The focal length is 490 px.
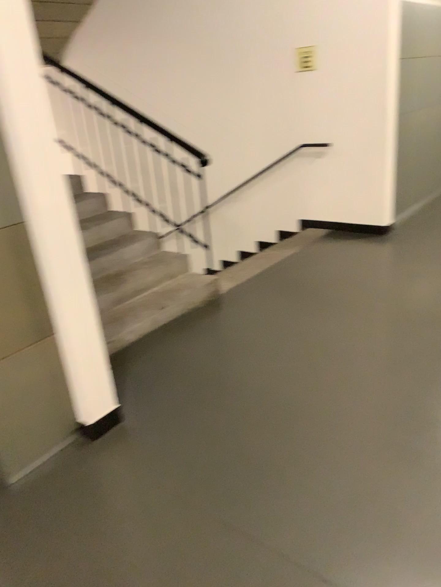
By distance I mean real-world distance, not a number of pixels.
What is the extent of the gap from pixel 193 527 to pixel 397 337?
1.75 metres

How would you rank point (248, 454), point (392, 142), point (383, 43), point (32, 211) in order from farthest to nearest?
1. point (392, 142)
2. point (383, 43)
3. point (248, 454)
4. point (32, 211)

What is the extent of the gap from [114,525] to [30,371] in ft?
2.34

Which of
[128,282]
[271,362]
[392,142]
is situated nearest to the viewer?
[271,362]

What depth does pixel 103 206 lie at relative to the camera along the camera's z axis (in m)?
4.21

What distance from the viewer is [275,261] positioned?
443 cm

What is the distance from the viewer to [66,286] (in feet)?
6.87

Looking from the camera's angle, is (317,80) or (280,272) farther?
(317,80)

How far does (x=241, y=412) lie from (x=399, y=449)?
2.45 feet

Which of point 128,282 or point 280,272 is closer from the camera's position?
point 128,282

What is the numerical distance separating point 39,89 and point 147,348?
1.76m

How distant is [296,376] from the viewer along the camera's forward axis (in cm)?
268

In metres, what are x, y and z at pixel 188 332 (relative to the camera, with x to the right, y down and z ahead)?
(-0.21, 0.31, 3.29)

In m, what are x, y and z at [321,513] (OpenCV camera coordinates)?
(0.38, 0.84, 1.80)

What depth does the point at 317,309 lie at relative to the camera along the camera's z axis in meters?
3.44

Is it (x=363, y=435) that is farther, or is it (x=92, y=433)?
(x=92, y=433)

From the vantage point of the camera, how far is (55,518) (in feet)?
6.28

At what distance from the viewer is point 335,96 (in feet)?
15.5

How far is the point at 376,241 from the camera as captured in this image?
474 centimetres

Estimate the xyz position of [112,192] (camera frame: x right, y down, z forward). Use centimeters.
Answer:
(-94, -83, 430)

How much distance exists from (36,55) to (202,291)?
2.20m

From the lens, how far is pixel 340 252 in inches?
178

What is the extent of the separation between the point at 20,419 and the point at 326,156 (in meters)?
3.96
